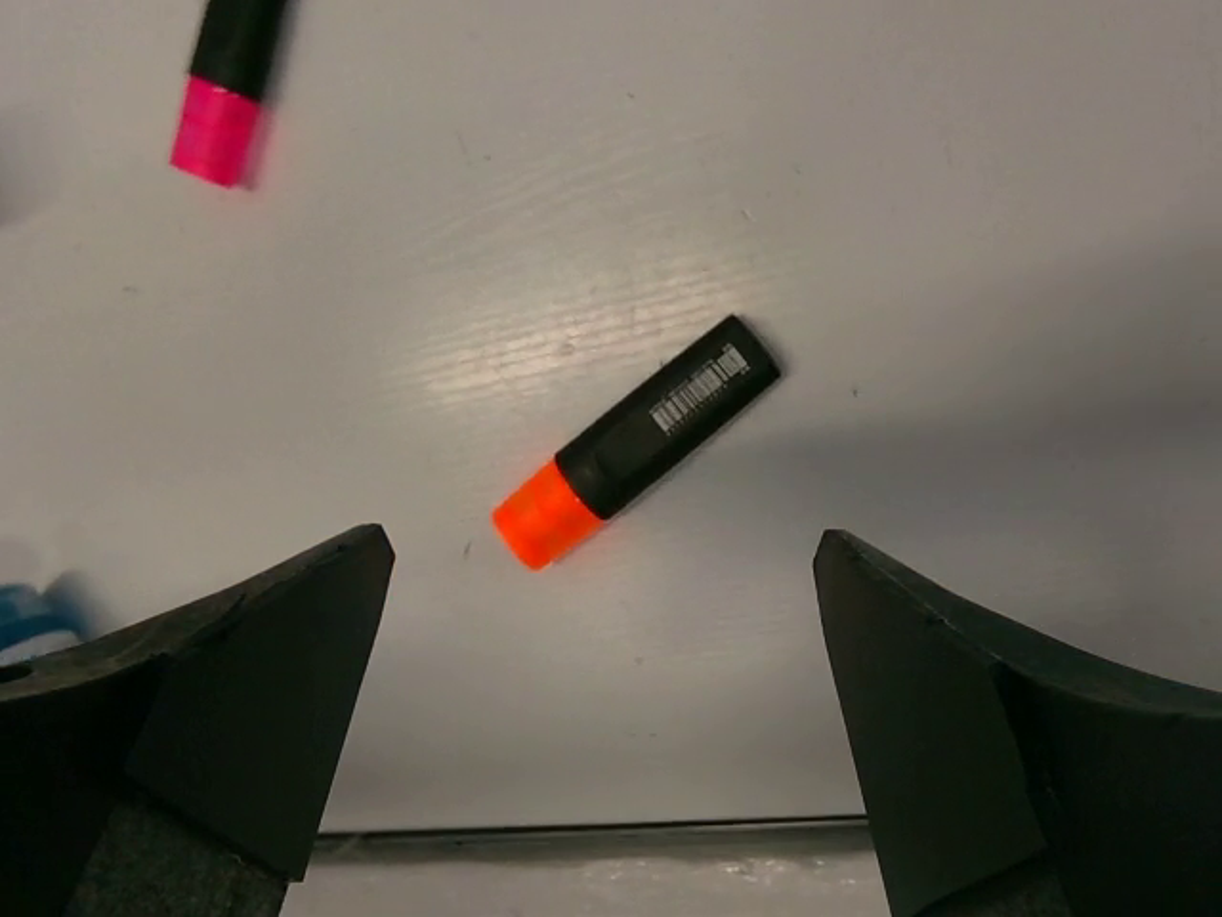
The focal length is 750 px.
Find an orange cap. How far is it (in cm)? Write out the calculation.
Pixel: (545, 520)
Opposite edges: (519, 489), (569, 550)
Size in the image = √((569 − 519)² + (550 − 489)²) = 79 px
Real size ≈ 2.6 cm
Depth = focal length × real size ÷ size in the image = 750 × 2.6 ÷ 79 = 24.7 cm
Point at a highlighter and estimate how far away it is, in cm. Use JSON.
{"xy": [235, 48], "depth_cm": 25.0}
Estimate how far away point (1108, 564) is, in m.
0.207
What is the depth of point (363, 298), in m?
0.266
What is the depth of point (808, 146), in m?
0.214
